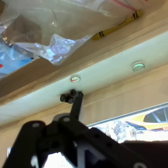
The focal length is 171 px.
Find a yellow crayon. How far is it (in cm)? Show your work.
Location: (117, 25)
Edge pixels: (92, 40), (142, 11)
Span in pixels = √((142 − 92)² + (40 − 11)²) = 58 px
Actual span ≈ 9.0 cm
Distance = focal length × actual span ÷ span in pixels = 171 × 9.0 ÷ 58 = 26.5 cm
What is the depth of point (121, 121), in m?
0.305
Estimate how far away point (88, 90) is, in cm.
31.4
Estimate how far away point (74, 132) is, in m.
0.097
